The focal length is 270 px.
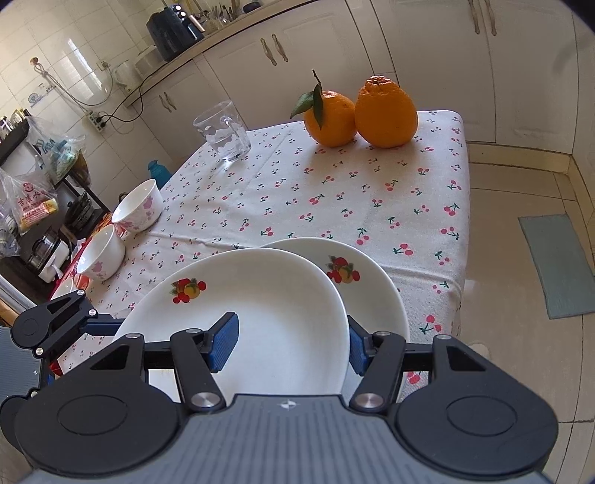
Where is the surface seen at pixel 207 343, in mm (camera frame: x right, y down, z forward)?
(-30, 32, 95)

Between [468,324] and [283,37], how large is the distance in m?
1.197

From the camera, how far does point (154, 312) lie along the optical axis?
18.2 centimetres

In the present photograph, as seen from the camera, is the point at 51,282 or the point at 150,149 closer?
the point at 51,282

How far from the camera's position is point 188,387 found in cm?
6.1

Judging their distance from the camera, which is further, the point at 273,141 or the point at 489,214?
the point at 489,214

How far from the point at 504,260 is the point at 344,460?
0.898 m

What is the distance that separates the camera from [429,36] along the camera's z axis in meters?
0.622

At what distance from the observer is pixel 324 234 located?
27.1 centimetres

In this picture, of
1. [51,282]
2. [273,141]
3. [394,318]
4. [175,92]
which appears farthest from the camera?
[175,92]

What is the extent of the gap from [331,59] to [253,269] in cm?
106.1

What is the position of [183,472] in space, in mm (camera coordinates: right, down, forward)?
(-18, 38, 35)

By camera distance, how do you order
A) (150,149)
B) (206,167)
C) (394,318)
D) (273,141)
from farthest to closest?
1. (150,149)
2. (206,167)
3. (273,141)
4. (394,318)

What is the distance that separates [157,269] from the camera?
359 millimetres

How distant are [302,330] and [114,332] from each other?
15.8 centimetres

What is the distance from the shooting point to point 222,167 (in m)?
0.480

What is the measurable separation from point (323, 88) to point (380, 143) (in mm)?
897

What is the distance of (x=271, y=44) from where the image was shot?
2.974 feet

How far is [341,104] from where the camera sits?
0.318 metres

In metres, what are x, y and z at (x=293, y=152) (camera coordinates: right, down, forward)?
(0.009, -0.157, 0.404)

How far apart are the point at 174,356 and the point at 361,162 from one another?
0.315 meters

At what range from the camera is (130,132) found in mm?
1574

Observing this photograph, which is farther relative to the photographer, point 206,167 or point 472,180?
point 472,180
